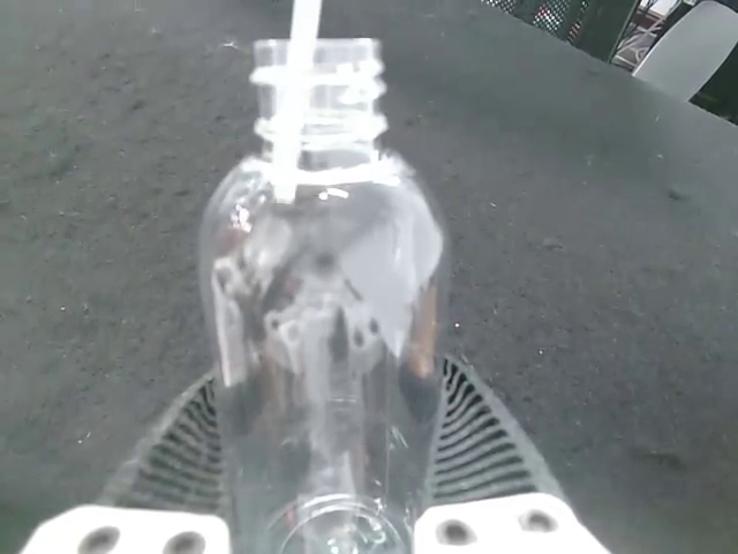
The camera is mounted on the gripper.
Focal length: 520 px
depth excess of the spot at pixel (113, 85) over the spot at pixel (441, 446): 23.8 cm
measured depth of the spot at pixel (27, 381): 23.1 cm
farther from viewpoint the spot at pixel (35, 528) vs the spot at pixel (487, 529): the spot at pixel (35, 528)
farther of the spot at pixel (653, 416) and the spot at pixel (36, 211): the spot at pixel (36, 211)
est. distance the spot at pixel (487, 529) to the spot at pixel (653, 416): 20.4 cm
